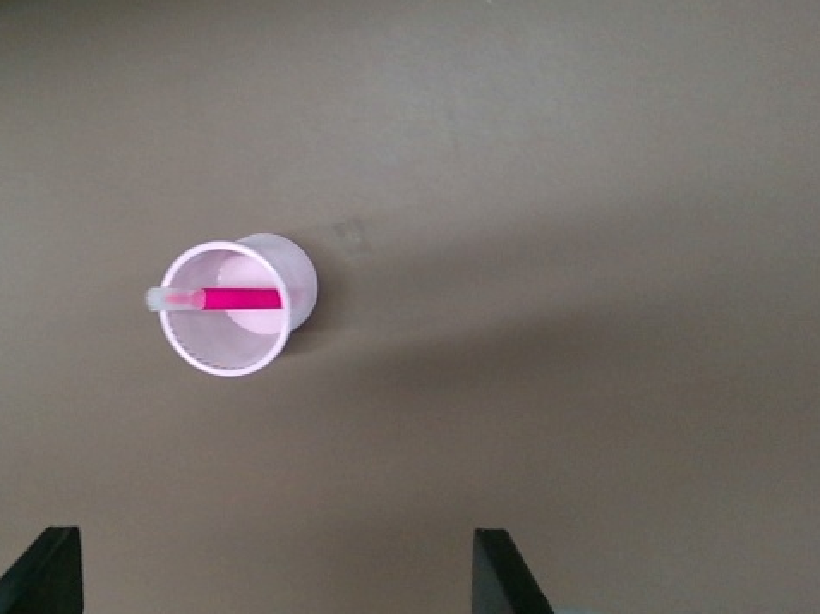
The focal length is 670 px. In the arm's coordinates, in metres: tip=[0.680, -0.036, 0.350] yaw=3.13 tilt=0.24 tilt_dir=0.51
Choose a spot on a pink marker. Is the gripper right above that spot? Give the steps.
Pink marker: at (158, 297)
Going straight down, the gripper lands at: (404, 279)
Offset right in the image ≈ -0.146 m
Offset up in the image ≈ 0.006 m (measured parallel to the ground, though from here the point appears below the landing spot)
Image right, in the arm's axes = (cos(yaw), sin(yaw)) = (cos(3.13), sin(3.13)) = (-1.000, 0.012)
Image up, in the arm's axes = (-sin(yaw), cos(yaw)) = (-0.012, -1.000)
Move = offset right * image right + offset up * image up = -0.146 * (-1.000, 0.012) + 0.006 * (-0.012, -1.000) = (0.146, -0.008) m
New position = tip + move = (0.680, -0.036) + (0.146, -0.008) = (0.826, -0.044) m
Distance to move = sqrt(0.146^2 + (-0.008)^2) = 0.146 m
Lined up (within 0.02 m)? 0.146 >= 0.02, so no
